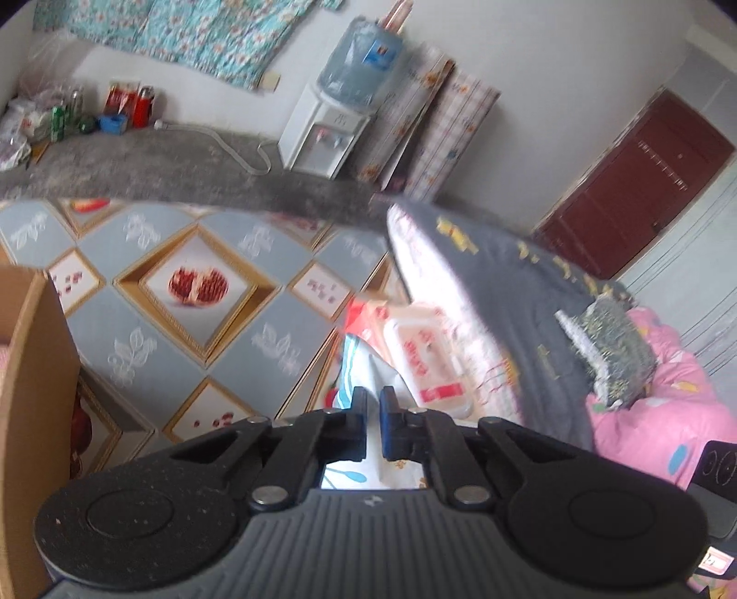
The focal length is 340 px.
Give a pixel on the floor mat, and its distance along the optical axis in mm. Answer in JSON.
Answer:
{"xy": [194, 286], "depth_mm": 320}

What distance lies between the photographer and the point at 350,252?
474 mm

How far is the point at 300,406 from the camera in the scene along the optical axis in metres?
0.307

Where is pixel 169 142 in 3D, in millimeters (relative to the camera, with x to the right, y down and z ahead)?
(-845, -720, 1122)

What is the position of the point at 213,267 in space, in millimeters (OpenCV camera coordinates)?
(-172, -51, 345)

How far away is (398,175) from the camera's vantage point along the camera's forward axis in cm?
169.5

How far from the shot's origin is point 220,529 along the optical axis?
1.86 inches

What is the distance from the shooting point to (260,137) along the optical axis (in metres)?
1.447

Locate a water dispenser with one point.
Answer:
(327,134)

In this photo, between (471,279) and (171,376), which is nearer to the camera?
(171,376)

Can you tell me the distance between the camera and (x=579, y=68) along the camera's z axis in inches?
54.76

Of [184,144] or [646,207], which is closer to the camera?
[184,144]

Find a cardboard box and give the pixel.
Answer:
(32, 392)

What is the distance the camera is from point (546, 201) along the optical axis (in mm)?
2347

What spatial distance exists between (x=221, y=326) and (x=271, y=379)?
72mm

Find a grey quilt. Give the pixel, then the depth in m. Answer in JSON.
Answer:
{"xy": [507, 295], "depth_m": 0.523}

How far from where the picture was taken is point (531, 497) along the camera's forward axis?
0.056 meters

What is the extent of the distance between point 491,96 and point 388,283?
142.1 centimetres

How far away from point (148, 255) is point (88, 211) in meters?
0.111

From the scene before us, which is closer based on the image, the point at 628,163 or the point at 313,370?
the point at 313,370

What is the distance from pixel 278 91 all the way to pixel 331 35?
354 mm
